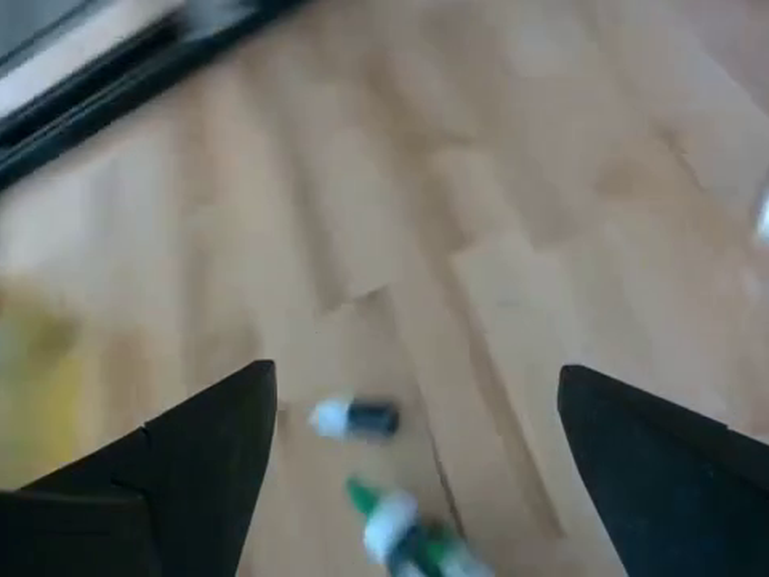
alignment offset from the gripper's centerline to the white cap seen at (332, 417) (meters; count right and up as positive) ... (-0.032, -0.102)
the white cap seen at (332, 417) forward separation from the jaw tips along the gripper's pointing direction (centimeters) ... 14.2
